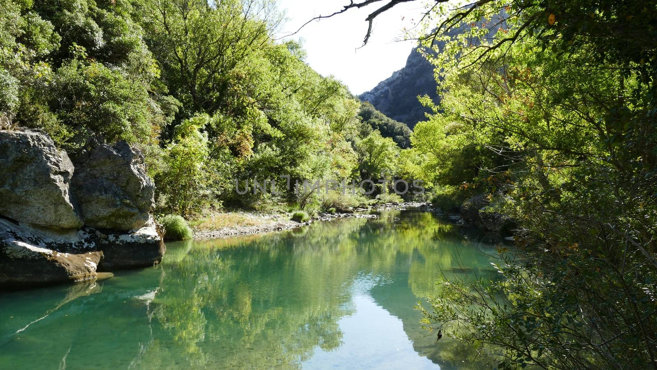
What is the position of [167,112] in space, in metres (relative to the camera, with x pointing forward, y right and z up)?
(17.08, -7.57, 3.41)

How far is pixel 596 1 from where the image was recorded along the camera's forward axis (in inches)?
94.2

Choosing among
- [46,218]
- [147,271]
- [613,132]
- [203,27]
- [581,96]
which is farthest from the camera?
[203,27]

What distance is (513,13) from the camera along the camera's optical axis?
13.9ft

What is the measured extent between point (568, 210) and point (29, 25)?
14.7m

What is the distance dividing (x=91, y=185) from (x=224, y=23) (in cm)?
1373

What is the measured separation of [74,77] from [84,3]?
482cm

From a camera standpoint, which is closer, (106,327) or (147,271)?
(106,327)

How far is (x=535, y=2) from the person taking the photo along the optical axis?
3193 millimetres

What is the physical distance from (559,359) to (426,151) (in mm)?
24956

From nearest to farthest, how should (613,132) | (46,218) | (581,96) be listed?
(613,132)
(581,96)
(46,218)

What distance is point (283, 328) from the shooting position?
617 centimetres

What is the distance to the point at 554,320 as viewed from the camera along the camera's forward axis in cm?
288

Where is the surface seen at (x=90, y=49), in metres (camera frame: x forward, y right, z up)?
(13.77, -9.03, 5.13)

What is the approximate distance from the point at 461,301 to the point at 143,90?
13457 millimetres

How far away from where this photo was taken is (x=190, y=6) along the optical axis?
2034 cm

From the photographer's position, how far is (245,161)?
19.9m

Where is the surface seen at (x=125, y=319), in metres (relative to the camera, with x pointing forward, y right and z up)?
(6.37, -3.55, -2.35)

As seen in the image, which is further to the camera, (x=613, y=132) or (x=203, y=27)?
(x=203, y=27)

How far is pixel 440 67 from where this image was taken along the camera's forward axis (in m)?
6.58

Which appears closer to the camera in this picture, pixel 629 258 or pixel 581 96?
pixel 629 258

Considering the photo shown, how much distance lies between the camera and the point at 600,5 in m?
2.37

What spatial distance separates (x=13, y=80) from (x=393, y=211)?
87.8ft
